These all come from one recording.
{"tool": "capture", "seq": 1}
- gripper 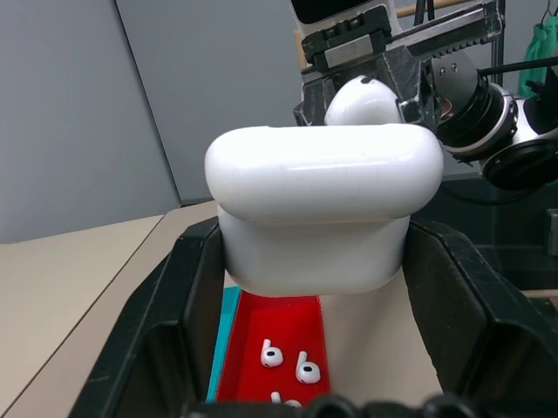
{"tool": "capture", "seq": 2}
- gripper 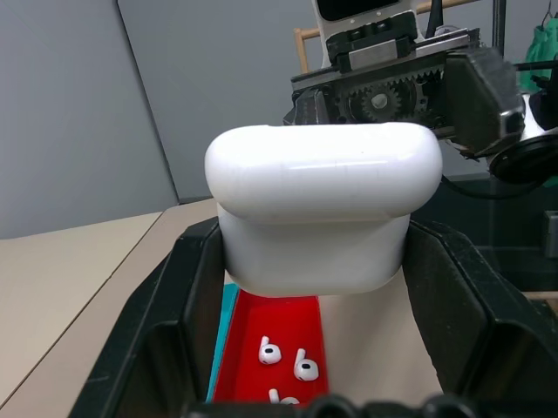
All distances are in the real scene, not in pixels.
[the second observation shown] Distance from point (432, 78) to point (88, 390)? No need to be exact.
Estimated: 15cm.
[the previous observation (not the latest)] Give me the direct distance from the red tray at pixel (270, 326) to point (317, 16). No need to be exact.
My estimate is 25cm.
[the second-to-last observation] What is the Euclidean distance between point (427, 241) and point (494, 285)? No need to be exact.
I get 2cm.
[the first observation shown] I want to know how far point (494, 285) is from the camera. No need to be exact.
I'd estimate 6cm.
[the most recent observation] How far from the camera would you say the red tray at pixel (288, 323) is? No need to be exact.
The depth is 30cm.
